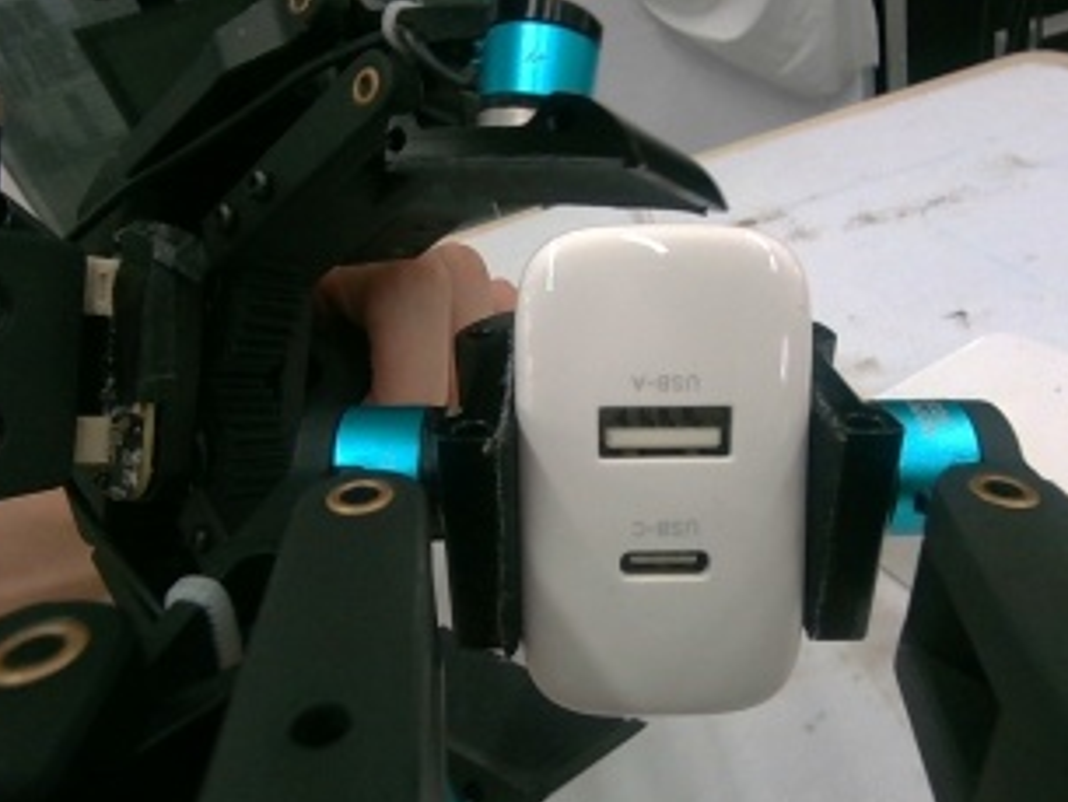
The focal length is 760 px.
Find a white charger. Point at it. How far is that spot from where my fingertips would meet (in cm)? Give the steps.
Where the fingertips would meet: pixel (637, 460), depth ≈ 11.2 cm
White charger: pixel (663, 309), depth ≈ 9.0 cm
Ahead = object depth − fingertip depth = 9.0 − 11.2 = -2.2 cm
Right of the fingertips ≈ 0.1 cm
Down from the fingertips ≈ -1.9 cm
Distance = √(ahead² + right² + down²) = √((-2.2)² + 0.1² + (-1.9)²) = 2.9 cm
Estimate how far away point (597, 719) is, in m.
0.096
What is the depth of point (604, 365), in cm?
9.0
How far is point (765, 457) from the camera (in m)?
0.090
